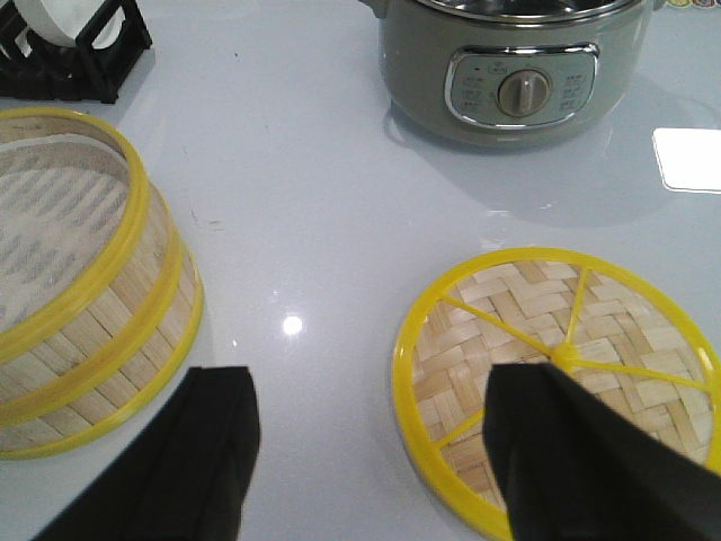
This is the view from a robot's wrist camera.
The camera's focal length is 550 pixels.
real distance pixel column 561, row 118 to pixel column 643, row 159: 10 centimeters
depth separation pixel column 655, row 524 to pixel column 653, row 97: 50 centimeters
pixel column 196, row 225 camera range: 50 centimeters
true distance pixel column 525, row 32 to pixel column 655, row 524: 42 centimeters
camera depth of pixel column 525, row 32: 42 centimeters
measured depth of pixel column 561, row 118: 47 centimeters
farther object (pixel column 643, row 159 | pixel column 564, row 77): pixel column 643, row 159
